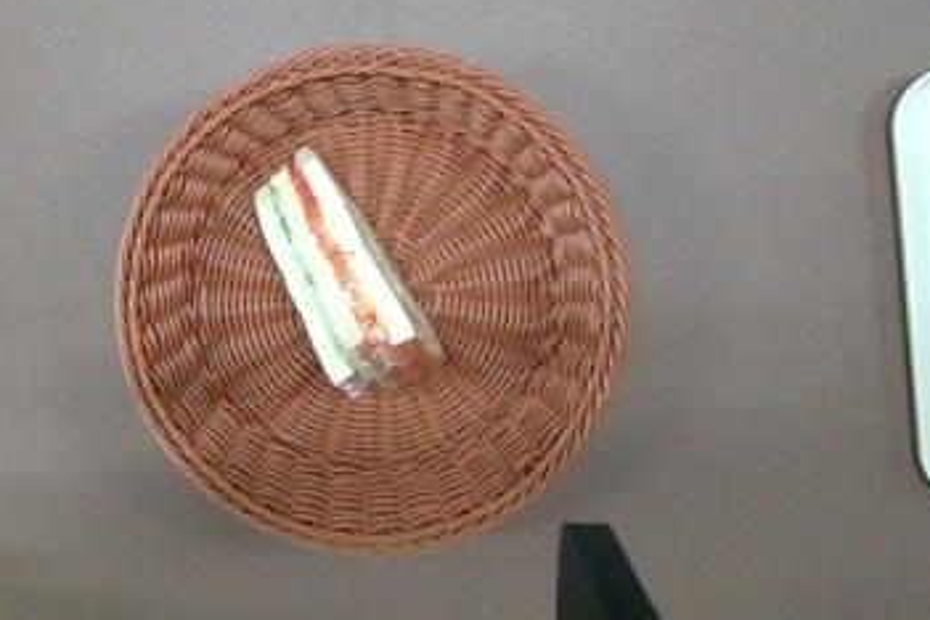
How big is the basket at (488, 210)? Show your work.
Physical size: about 28.9 cm
Edge pixels: (117, 299), (629, 299)
Size in the image = 629 - 117 = 512 px
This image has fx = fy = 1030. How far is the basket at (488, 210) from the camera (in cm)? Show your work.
Depth = focal length * physical size / size in the image = 1030 * 28.9 / 512 = 58.1 cm
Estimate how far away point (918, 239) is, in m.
0.62
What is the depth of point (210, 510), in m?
0.65
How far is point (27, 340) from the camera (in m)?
0.65
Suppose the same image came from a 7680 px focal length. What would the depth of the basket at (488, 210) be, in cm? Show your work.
Depth = focal length * physical size / size in the image = 7680 * 28.9 / 512 = 433.5 cm
